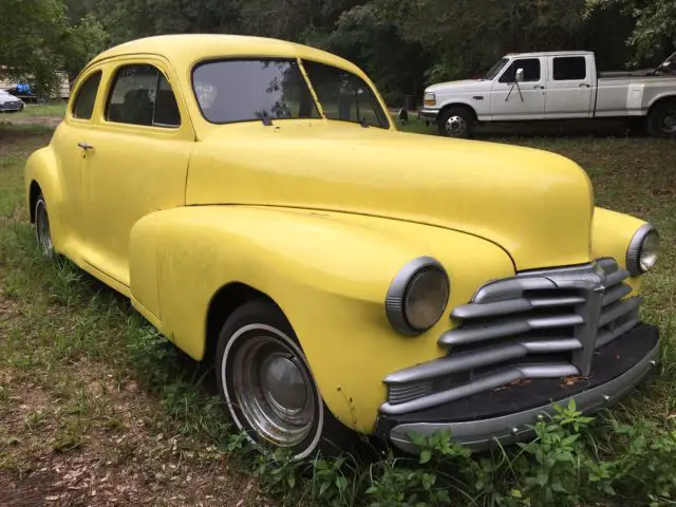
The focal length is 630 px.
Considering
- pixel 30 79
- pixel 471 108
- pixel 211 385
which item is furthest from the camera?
pixel 30 79

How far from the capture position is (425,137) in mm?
3324

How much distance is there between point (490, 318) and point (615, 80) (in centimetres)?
1196

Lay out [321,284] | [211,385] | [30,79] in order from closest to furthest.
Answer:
[321,284] → [211,385] → [30,79]

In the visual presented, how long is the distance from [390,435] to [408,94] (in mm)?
24675

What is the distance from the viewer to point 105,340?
386 cm

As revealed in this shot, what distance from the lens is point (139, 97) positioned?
12.8 ft

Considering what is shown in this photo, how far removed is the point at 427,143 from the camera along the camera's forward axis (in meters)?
3.04

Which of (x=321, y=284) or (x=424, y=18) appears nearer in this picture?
(x=321, y=284)

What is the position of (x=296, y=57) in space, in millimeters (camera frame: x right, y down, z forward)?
(-250, -1176, 3809)

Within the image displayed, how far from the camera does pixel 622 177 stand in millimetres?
8789

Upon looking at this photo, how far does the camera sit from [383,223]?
263cm

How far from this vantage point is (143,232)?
3.20 m

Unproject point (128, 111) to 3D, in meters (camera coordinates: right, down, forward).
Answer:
(-1.33, -0.90, 4.03)

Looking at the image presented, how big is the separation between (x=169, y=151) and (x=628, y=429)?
259cm

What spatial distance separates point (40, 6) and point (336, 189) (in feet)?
49.0

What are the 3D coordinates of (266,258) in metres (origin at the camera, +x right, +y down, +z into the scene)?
(-0.27, 0.02, 2.40)

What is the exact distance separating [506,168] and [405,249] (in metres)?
0.66

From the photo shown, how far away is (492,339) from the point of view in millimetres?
2301

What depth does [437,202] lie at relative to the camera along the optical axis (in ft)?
8.66

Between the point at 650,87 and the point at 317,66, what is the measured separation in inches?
415

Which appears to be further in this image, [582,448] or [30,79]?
[30,79]
